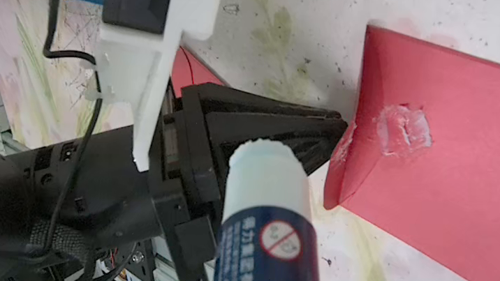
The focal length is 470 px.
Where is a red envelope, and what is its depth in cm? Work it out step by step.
Position in the image: (466, 150)
Opposite edges: (432, 258), (492, 63)
Size in pixels = sqrt((492 - 432)^2 + (258 - 63)^2) = 204 px
Physical size ≈ 10.7 cm
Distance from the camera = focal length * physical size / size in pixels = 470 * 10.7 / 204 = 24.7 cm
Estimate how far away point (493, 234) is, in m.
0.23
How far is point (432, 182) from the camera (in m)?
0.24
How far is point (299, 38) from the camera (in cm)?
27.7
